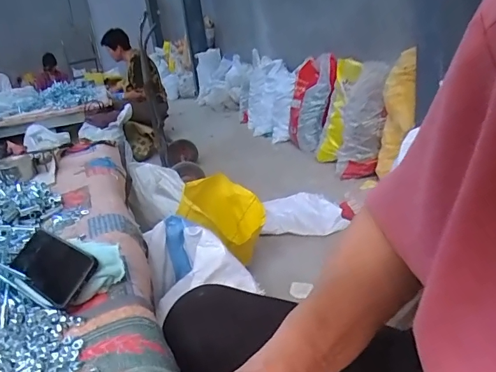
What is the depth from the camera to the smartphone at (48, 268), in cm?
56.9
